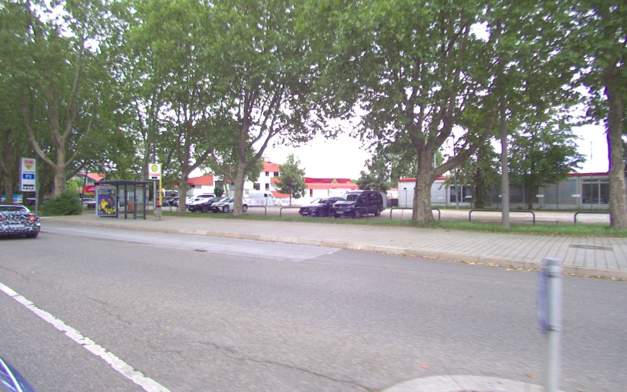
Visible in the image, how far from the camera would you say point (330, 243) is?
40.1ft

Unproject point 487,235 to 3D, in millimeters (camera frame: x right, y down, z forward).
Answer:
(6133, 1349, 13303)

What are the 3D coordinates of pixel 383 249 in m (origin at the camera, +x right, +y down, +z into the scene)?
(2.07, 1.52, 11.04)

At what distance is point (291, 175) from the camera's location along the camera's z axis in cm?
5054

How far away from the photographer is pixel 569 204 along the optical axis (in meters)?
35.6

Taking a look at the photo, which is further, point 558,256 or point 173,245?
point 173,245

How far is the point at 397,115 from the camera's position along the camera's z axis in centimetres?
1695

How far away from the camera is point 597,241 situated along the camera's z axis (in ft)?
38.4

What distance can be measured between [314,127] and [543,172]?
1969 centimetres

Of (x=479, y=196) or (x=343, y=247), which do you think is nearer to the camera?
(x=343, y=247)

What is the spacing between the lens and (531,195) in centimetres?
3484

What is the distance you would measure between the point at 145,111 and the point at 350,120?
22.4 meters

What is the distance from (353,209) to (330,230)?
36.8 feet

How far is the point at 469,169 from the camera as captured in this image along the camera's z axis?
35.2 metres

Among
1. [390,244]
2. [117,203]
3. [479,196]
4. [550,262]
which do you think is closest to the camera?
[550,262]

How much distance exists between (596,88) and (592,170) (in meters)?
24.3

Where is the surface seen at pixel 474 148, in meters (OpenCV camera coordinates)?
(8.34, -2.38, 19.44)

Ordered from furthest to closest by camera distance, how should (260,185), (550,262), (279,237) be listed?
(260,185), (279,237), (550,262)

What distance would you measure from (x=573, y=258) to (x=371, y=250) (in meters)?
4.82

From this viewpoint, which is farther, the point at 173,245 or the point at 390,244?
the point at 173,245

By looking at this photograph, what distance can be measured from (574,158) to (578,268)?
99.3 ft

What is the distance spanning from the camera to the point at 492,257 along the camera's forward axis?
926 centimetres

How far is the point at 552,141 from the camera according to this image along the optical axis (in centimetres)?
3074
